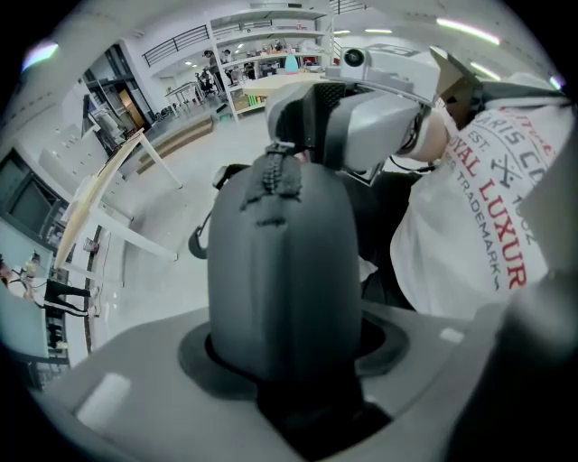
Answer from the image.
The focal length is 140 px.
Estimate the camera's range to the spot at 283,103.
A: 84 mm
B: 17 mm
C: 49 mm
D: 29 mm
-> A
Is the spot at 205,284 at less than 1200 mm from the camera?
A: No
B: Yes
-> B
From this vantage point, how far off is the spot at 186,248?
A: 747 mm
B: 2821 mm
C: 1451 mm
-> A
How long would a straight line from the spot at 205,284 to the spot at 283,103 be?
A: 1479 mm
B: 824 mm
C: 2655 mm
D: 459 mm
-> B
